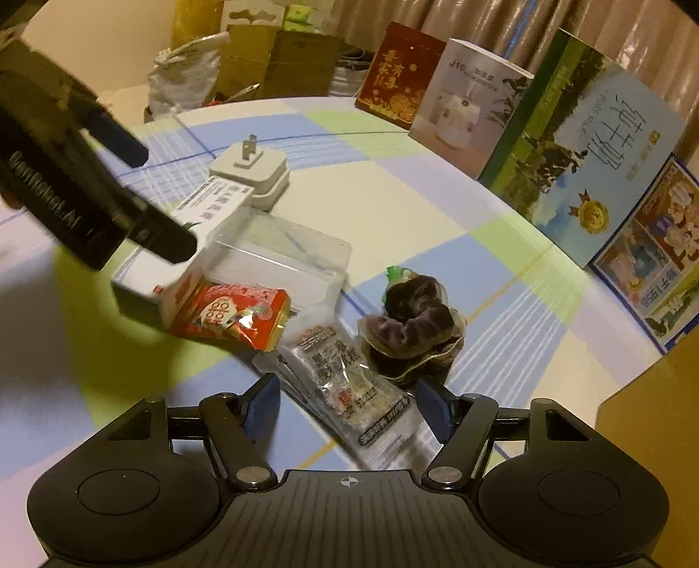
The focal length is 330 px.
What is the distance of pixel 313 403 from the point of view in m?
0.15

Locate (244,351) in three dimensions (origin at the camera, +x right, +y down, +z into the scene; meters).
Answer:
(-0.057, 0.027, 0.170)

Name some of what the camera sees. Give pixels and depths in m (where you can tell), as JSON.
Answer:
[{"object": "dark scrunchie", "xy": [415, 332], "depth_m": 0.166}, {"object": "clear plastic tray", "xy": [280, 258]}, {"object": "red snack packet", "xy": [232, 315], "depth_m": 0.159}, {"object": "grey snack packet", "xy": [350, 385], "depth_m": 0.151}]

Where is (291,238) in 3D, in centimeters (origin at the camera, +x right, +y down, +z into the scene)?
(-4.3, -4.8, 23.9)

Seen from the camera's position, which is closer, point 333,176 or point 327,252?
point 327,252

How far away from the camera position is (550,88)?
0.960 ft

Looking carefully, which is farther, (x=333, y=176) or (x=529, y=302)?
(x=333, y=176)

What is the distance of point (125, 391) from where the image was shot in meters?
0.13

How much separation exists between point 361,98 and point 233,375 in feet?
1.67

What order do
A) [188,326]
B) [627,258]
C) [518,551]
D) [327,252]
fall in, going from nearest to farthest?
1. [518,551]
2. [188,326]
3. [327,252]
4. [627,258]

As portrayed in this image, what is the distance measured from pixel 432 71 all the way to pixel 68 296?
0.53m

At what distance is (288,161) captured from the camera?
0.32 m

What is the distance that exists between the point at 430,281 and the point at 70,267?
0.24 metres

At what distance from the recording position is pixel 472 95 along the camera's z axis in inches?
14.62

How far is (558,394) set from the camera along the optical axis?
0.22 metres

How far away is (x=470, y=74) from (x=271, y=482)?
500 mm

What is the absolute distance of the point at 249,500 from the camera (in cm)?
4.9

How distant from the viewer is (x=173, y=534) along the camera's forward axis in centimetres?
3.7
